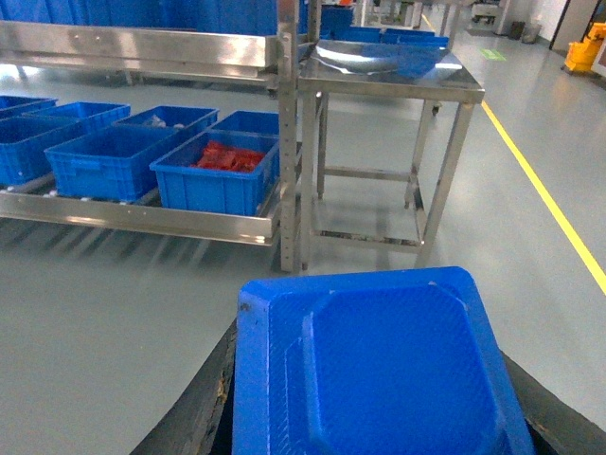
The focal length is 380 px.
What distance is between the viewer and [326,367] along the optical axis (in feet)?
0.209

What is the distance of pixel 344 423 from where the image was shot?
0.199ft

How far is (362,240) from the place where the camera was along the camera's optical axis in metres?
1.494

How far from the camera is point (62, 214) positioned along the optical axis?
1.356m

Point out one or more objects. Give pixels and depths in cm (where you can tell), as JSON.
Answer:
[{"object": "bin", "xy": [109, 161], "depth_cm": 128.6}, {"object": "red-bag crate", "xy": [222, 171]}]

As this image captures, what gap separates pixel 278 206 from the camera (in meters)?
1.379

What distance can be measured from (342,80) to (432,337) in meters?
1.178

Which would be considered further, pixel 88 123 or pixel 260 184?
pixel 88 123

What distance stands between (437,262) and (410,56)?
0.851 metres

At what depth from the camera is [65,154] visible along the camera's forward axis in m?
1.304

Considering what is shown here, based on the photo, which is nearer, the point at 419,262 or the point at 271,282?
the point at 271,282

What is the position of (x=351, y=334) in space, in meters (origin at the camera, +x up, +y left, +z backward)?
(-0.017, -0.007, -0.067)

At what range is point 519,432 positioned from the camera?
62 mm

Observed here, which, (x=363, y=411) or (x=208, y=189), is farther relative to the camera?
(x=208, y=189)

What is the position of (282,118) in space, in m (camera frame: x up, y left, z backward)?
(0.368, 0.088, -1.178)

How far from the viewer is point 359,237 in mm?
1503

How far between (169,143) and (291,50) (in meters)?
0.724

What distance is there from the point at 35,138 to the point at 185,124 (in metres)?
0.785
